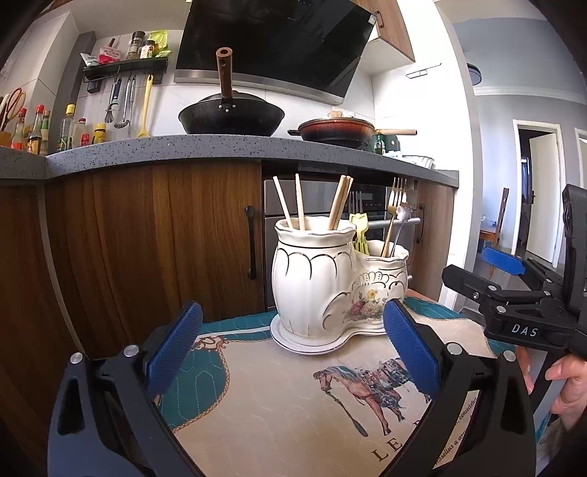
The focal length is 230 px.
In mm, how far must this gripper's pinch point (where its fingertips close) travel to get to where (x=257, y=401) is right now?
129

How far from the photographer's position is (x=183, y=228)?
15.19 inches

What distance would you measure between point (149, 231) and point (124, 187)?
9.5 cm

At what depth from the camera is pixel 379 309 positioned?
0.791ft

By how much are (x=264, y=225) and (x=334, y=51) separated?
1.033m

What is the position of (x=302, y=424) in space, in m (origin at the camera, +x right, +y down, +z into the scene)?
(0.011, 0.160, 0.149)

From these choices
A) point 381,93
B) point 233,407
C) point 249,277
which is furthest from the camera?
point 381,93

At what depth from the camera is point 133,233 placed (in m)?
0.339

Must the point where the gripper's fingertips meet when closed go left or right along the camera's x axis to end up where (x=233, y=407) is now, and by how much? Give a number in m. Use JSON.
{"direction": "left", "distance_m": 0.052}

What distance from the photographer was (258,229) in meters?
0.460

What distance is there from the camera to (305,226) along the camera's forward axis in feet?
0.885

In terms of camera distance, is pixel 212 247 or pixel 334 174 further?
pixel 334 174

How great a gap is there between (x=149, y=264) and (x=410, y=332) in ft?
1.389

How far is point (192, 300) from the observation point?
0.418 metres

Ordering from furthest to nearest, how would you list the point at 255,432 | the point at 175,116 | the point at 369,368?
the point at 175,116 → the point at 369,368 → the point at 255,432

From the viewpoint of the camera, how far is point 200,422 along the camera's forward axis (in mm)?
138

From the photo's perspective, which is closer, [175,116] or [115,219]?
[115,219]

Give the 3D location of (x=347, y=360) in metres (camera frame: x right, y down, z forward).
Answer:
(0.067, 0.139, 0.231)

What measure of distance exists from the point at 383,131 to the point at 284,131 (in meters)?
0.473

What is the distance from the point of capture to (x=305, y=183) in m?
0.494

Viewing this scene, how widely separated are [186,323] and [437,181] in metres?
0.980

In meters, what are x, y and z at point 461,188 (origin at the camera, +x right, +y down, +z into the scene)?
(0.871, -0.268, 0.884)

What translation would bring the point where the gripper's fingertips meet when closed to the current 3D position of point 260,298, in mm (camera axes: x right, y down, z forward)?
(-67, 95, 365)

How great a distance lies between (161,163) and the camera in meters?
0.335

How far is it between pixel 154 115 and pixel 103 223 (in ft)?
2.250

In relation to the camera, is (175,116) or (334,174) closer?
(334,174)

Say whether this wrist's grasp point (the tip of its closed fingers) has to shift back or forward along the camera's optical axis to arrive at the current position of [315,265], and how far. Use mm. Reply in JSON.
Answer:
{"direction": "forward", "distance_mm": 74}
